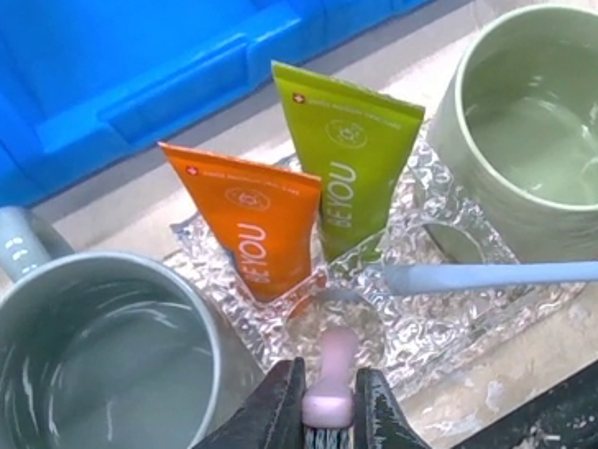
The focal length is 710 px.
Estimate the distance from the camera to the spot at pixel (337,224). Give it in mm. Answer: 265 mm
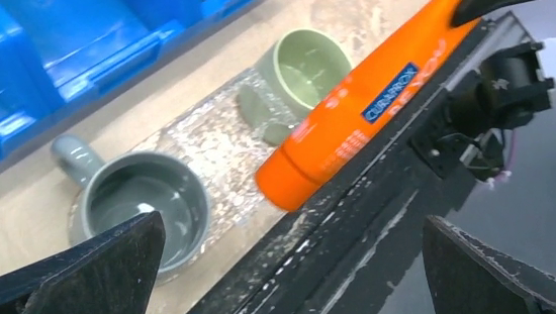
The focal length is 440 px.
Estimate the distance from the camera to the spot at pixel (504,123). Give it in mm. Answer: 498 mm
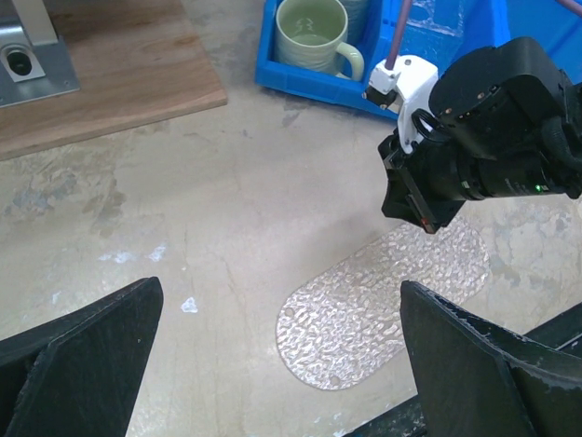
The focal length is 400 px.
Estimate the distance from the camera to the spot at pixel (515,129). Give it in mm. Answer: 256 mm
